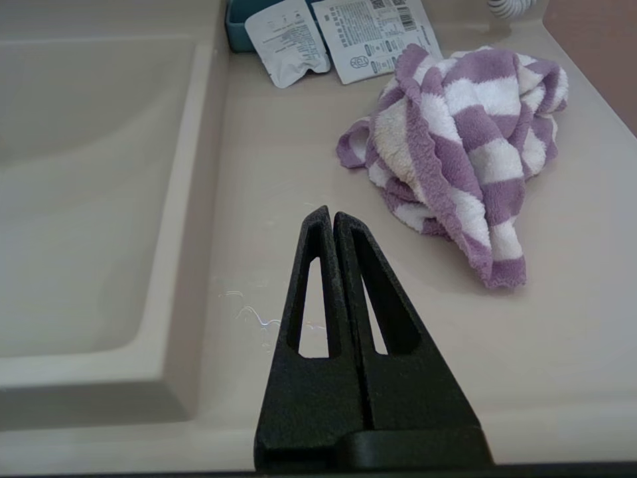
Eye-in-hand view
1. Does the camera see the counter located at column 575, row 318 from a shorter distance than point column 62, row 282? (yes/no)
yes
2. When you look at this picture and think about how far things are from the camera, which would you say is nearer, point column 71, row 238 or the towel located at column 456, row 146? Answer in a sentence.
The towel located at column 456, row 146 is closer to the camera.
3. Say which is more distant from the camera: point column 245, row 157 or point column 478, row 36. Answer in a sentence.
Point column 478, row 36, it's more distant.
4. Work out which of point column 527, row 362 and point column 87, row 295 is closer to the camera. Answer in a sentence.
It looks like point column 527, row 362 is nearer.
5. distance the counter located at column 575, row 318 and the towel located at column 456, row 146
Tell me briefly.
Best guess: 13.6cm.
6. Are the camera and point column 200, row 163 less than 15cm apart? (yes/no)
no
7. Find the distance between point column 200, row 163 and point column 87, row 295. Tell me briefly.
approx 13.2cm
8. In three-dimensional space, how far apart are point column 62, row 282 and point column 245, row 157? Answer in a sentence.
I get 18.0cm.
